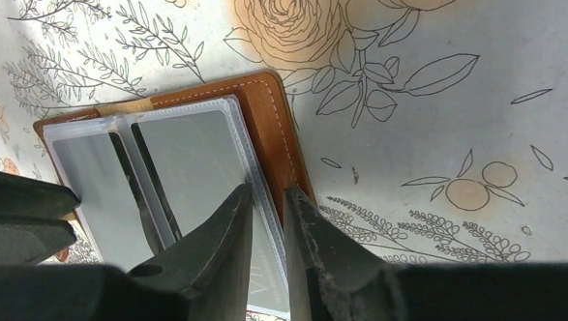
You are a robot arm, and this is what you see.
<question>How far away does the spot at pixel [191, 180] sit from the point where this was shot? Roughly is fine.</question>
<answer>17 centimeters.</answer>
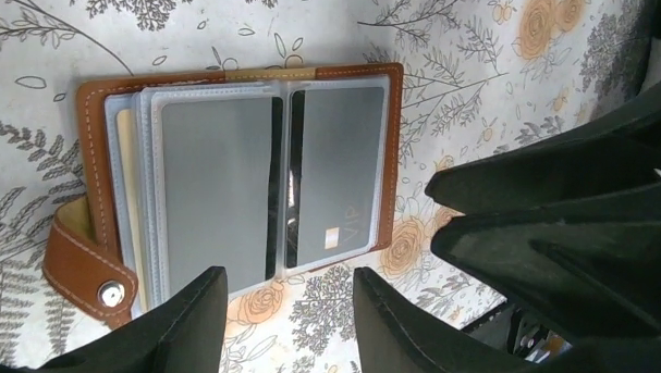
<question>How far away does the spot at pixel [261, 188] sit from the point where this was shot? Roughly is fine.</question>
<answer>20 centimeters.</answer>
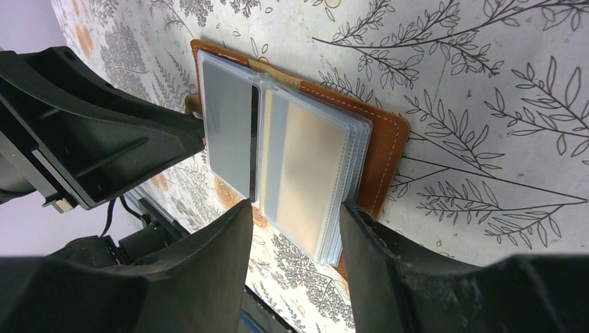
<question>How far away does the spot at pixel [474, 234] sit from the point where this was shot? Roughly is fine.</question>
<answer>12 centimeters.</answer>
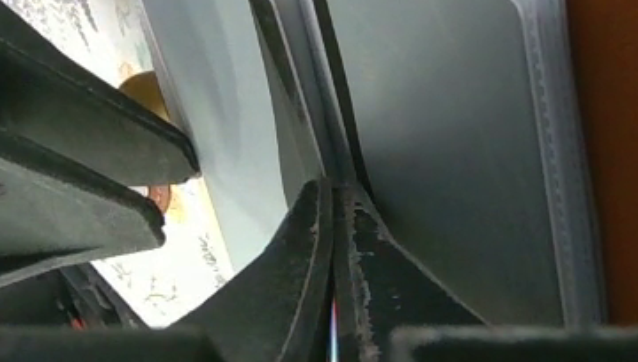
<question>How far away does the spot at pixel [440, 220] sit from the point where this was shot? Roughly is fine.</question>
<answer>13 centimeters.</answer>
